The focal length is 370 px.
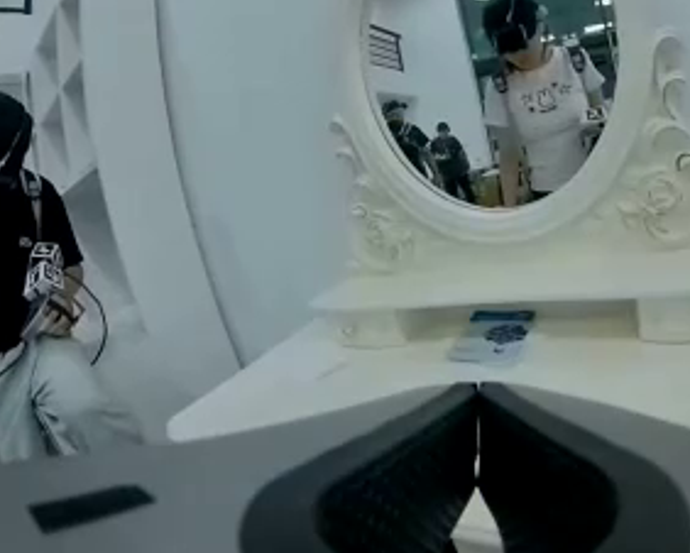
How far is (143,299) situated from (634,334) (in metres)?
1.189

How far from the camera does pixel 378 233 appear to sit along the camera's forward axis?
71.3cm

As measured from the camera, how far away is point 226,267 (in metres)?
1.174

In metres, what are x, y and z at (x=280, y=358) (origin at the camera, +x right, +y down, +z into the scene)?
(-0.127, 0.158, 0.762)

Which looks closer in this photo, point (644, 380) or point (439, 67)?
point (644, 380)

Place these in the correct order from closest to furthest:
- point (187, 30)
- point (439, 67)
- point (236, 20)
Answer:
point (439, 67) < point (236, 20) < point (187, 30)

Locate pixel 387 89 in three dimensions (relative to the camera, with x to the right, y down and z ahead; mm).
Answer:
(65, -346, 638)

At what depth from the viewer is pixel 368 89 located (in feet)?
2.120

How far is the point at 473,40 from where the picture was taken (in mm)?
510

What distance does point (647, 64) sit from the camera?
33.0 cm

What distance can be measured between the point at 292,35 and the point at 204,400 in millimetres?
736

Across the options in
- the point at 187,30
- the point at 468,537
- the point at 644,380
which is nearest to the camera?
the point at 468,537

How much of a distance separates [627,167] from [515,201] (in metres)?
0.198

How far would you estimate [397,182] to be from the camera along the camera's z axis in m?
0.653

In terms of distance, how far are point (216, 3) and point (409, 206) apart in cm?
78.8

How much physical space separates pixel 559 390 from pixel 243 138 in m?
0.887

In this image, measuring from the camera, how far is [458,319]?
0.655 metres

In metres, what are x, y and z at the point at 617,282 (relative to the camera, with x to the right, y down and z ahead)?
(0.348, 0.023, 0.399)

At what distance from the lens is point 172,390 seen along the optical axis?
1164 millimetres

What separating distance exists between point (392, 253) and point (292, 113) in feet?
1.271

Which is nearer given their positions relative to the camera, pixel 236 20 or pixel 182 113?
pixel 236 20

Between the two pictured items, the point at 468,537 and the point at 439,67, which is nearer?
the point at 468,537

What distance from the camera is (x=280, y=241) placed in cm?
96.7
